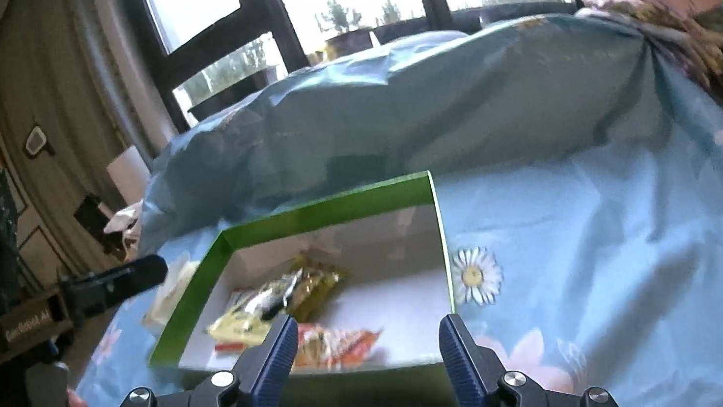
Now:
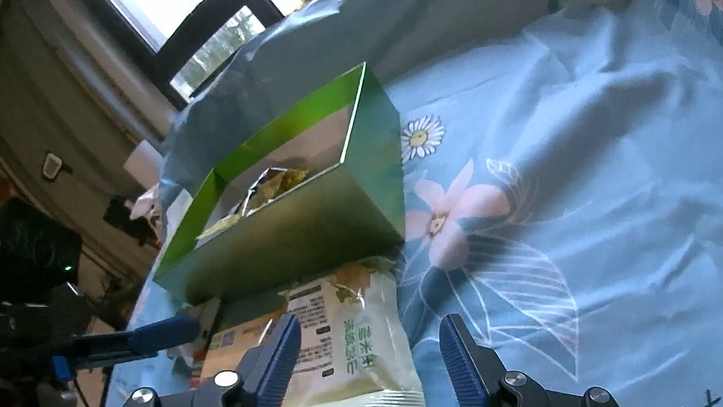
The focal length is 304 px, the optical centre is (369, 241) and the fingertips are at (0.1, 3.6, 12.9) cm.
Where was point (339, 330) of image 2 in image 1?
out of view
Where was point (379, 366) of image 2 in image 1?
out of view
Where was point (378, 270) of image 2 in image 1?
out of view
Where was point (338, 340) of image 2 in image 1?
out of view
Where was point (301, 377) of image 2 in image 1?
out of view
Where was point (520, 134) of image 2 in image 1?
[584, 311]
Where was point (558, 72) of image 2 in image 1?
[611, 230]
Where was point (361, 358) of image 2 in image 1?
out of view
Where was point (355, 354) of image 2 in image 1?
out of view
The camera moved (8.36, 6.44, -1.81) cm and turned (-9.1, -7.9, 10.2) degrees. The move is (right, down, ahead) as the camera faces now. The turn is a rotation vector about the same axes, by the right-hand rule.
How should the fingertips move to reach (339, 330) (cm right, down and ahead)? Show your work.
In image 1: out of view, so can't triangulate
Estimated depth ~ 15.1 cm
Right of the camera ~ -1.6 cm
Down from the camera ~ 4.6 cm
From the fingertips = (right, down, depth) - fingertips = (-1.6, 4.6, 15.1) - (0.1, 3.6, 12.9) = (-1.7, 1.0, 2.2) cm
Between the fingers? no
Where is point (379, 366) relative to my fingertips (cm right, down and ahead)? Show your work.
In image 1: out of view, so can't triangulate
Estimated depth ~ 12.7 cm
Right of the camera ~ 0.5 cm
Down from the camera ~ 5.6 cm
From the fingertips = (right, down, depth) - fingertips = (0.5, 5.6, 12.7) - (0.1, 3.6, 12.9) = (0.4, 2.0, -0.2) cm
Between the fingers? maybe
